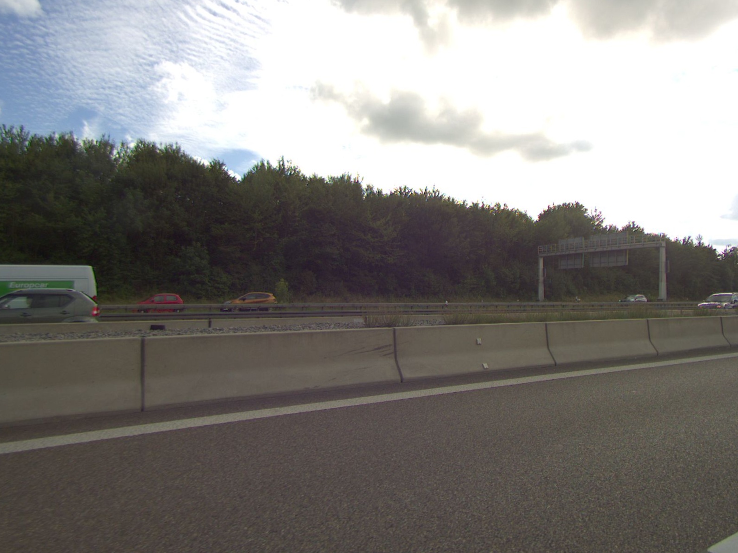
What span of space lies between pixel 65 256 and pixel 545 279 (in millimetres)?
60927

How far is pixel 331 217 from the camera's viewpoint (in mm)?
52287

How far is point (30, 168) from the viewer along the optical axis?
4196 cm

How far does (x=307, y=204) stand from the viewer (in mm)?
51990

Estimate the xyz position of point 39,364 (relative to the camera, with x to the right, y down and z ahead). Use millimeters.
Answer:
(-3501, 894, 4907)

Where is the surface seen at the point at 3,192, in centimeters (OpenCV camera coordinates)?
(-3335, -742, 4232)

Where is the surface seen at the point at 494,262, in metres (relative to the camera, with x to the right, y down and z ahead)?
(18.73, -1.94, 67.30)

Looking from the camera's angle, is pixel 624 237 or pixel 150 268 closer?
pixel 150 268

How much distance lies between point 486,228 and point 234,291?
3739 centimetres

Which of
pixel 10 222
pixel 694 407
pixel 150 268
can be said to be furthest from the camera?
pixel 150 268

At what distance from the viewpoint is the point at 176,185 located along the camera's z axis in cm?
4858

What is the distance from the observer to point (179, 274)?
44.1m

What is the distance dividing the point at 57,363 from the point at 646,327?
11.4 meters

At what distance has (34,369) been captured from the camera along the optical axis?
4.86 metres

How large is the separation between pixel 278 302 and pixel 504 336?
24.5 metres

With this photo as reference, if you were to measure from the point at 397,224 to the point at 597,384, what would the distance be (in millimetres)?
48258

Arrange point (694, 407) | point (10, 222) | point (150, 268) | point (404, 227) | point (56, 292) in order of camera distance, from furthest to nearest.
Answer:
point (404, 227)
point (150, 268)
point (10, 222)
point (56, 292)
point (694, 407)

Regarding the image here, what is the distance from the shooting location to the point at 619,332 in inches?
392

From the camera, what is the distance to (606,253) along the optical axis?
57.6m

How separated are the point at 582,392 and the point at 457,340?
2.09 m

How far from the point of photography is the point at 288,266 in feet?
179

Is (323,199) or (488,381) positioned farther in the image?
(323,199)

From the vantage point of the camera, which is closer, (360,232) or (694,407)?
(694,407)
